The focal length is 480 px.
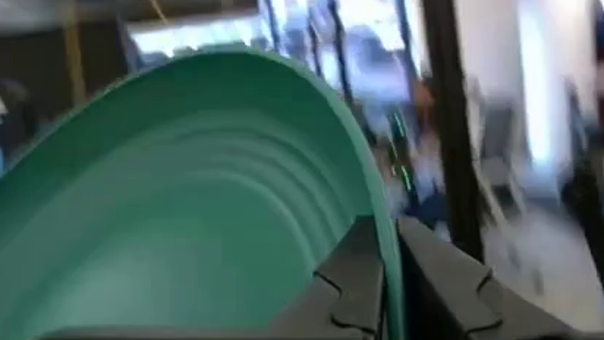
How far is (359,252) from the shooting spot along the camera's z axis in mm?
84

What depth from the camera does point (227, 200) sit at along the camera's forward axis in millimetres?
174

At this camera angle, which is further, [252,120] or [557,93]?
[557,93]

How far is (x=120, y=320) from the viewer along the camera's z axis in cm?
17.0

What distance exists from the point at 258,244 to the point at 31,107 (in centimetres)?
407.4

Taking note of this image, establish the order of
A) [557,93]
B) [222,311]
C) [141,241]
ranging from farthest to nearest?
1. [557,93]
2. [141,241]
3. [222,311]

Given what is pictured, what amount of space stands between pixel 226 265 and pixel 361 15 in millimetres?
3623

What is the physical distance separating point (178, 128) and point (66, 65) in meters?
3.960

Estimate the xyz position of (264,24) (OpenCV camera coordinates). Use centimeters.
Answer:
(-27.9, -111.9, 365.1)

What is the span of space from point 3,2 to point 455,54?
402.9cm

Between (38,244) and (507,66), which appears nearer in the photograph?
(38,244)

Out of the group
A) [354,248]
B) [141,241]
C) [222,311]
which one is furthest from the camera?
[141,241]

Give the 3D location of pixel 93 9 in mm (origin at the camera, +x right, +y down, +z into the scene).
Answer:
(-1558, -1207, 3664)

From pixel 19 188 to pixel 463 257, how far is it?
191 millimetres

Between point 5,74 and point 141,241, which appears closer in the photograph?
point 141,241

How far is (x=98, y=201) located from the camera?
0.198 meters

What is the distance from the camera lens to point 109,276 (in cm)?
18.4

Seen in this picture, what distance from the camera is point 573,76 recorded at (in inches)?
127.81

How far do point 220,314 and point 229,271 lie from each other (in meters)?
0.014

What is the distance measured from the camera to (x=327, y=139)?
0.137m

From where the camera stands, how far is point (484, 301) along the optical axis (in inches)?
2.55

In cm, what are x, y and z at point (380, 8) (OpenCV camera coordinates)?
(59.9, -122.8, 353.1)

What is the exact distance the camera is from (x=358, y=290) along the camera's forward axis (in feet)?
0.229
